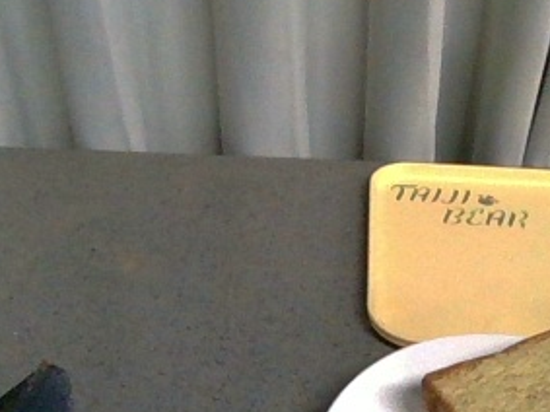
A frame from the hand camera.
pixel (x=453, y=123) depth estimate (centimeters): 70.1
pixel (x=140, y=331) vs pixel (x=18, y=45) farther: pixel (x=18, y=45)
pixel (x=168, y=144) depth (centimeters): 72.1
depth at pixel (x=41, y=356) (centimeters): 47.3
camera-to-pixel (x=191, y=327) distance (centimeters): 49.6
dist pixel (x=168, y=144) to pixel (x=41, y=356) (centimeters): 29.2
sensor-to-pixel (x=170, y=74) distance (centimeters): 68.4
